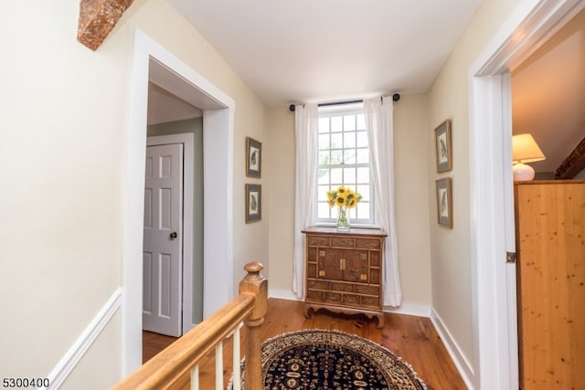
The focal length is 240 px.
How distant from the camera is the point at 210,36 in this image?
6.13ft

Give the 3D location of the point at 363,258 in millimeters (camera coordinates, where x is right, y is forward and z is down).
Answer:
(727, 2461, 657)

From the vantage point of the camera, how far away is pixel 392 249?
8.87ft

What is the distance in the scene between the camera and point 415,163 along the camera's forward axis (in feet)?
9.20

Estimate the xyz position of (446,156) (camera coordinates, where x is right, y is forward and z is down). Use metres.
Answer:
(1.35, 2.10, -0.34)

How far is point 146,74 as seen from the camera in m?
1.37

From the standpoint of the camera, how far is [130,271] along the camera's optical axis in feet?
4.24

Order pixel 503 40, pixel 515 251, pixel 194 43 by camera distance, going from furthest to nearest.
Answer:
pixel 194 43, pixel 515 251, pixel 503 40

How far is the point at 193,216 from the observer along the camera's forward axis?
2443mm

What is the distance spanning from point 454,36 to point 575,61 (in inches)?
37.1

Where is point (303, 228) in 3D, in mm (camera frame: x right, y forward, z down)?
(131, 2982, 421)

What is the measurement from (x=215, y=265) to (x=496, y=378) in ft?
7.19

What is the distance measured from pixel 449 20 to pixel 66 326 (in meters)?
2.78

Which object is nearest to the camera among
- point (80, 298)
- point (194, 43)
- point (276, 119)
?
point (80, 298)

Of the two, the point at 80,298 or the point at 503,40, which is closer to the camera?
the point at 80,298

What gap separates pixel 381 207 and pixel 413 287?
99 cm

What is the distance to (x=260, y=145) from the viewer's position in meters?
2.99

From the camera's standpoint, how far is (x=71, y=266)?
1034 mm

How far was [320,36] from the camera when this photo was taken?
72.3 inches

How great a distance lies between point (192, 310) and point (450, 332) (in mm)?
2412

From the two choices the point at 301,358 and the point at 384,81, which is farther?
the point at 384,81

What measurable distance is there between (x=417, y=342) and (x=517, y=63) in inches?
89.7

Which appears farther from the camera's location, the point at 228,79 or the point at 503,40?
the point at 228,79
